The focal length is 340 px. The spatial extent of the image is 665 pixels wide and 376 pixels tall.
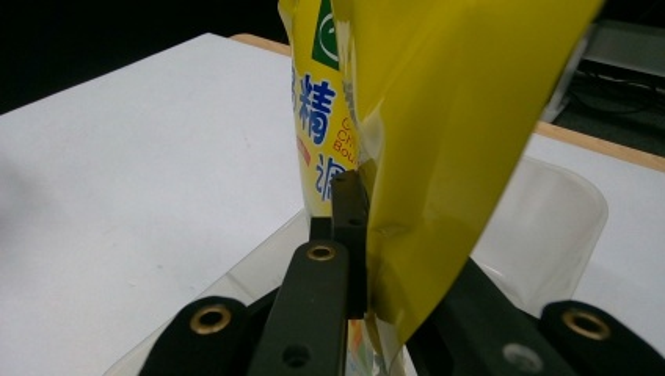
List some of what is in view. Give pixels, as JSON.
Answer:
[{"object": "yellow film", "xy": [439, 141]}]

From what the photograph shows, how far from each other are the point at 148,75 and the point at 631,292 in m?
0.600

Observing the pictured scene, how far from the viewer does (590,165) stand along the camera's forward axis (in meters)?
0.309

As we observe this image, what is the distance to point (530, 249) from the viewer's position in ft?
0.679

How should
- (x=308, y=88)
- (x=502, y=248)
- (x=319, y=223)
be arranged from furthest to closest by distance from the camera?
1. (x=502, y=248)
2. (x=308, y=88)
3. (x=319, y=223)

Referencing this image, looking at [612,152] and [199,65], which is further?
[199,65]

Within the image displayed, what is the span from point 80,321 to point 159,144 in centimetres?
20.2

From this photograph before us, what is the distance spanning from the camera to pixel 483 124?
44 millimetres

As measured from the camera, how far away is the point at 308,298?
61 mm

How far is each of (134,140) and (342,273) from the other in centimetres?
40.1

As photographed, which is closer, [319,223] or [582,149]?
[319,223]

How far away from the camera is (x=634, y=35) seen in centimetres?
118.7

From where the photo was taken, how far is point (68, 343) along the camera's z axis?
223 millimetres

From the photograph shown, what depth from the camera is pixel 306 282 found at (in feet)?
0.217

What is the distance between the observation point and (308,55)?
0.408 feet

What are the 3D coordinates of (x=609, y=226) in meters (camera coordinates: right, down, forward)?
(0.214, 0.030, 0.261)

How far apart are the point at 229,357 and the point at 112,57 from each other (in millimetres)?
925

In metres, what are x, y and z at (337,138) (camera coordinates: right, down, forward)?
(0.002, -0.019, 0.130)
